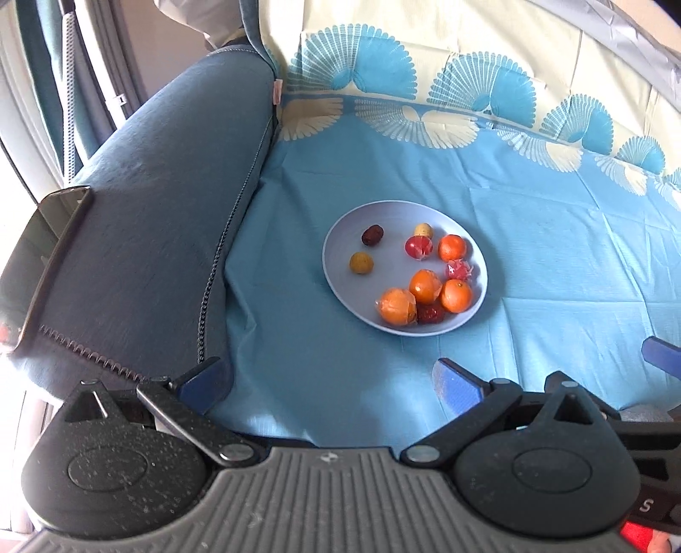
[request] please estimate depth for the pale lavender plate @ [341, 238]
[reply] about 38.0 cm
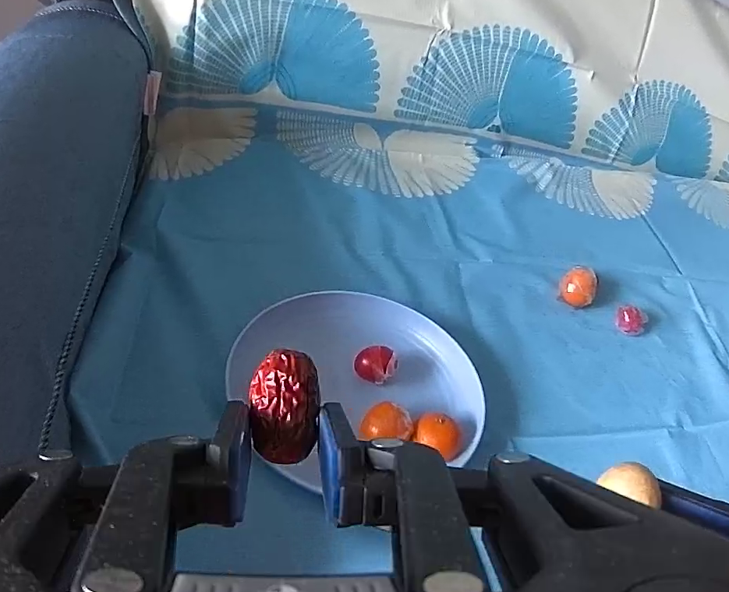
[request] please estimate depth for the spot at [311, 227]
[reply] about 60.0 cm
